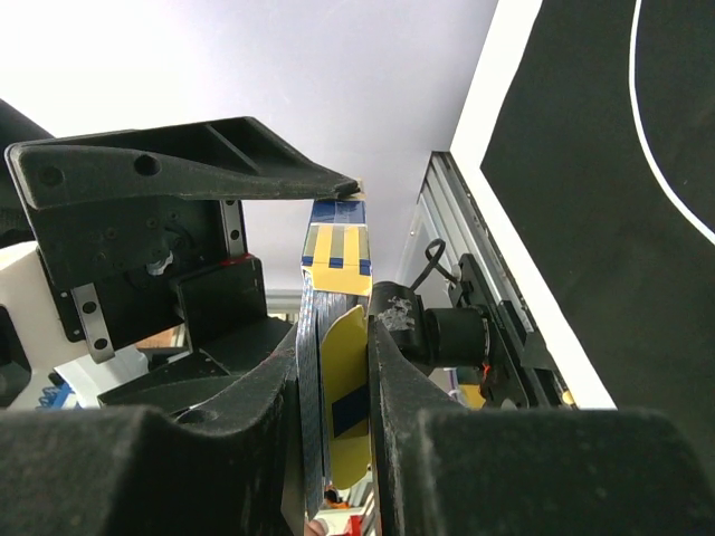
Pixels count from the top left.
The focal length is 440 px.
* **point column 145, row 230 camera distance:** 0.201 m
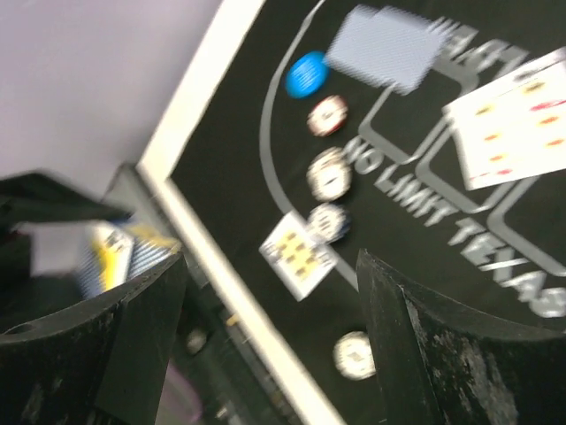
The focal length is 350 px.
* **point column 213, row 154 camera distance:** 0.518 m
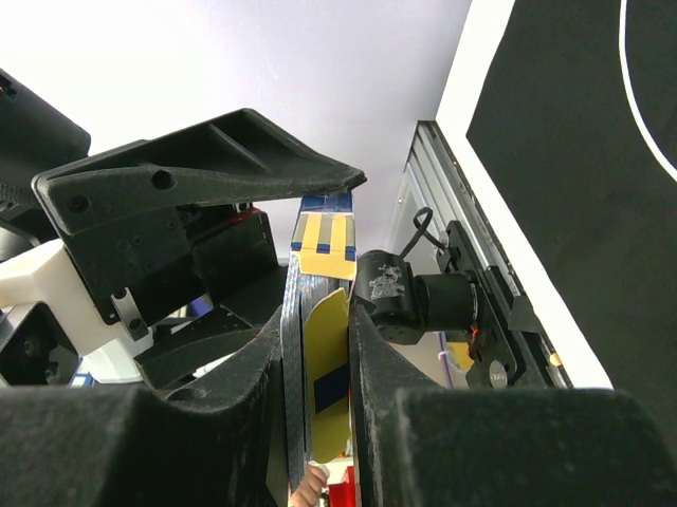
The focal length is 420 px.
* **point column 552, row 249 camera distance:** 0.331 m
